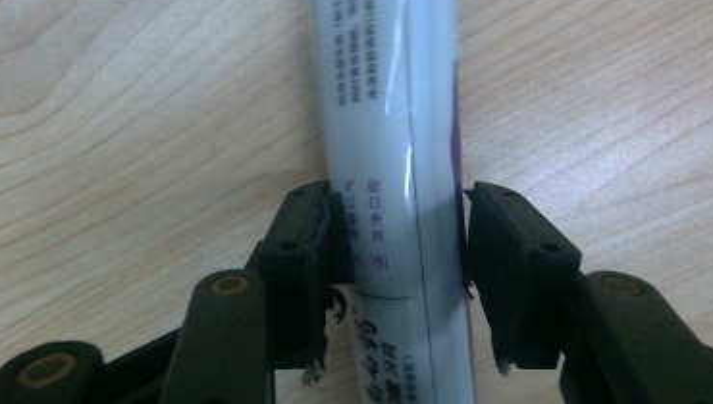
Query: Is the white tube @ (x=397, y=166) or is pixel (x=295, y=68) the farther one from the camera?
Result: pixel (x=295, y=68)
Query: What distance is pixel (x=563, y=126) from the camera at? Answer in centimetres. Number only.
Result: 11.7
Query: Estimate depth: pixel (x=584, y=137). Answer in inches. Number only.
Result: 4.6
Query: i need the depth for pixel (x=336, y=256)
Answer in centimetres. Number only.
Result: 8.9
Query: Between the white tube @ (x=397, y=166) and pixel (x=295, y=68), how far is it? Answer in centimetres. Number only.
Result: 5.0
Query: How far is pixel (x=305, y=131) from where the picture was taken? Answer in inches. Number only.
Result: 4.6
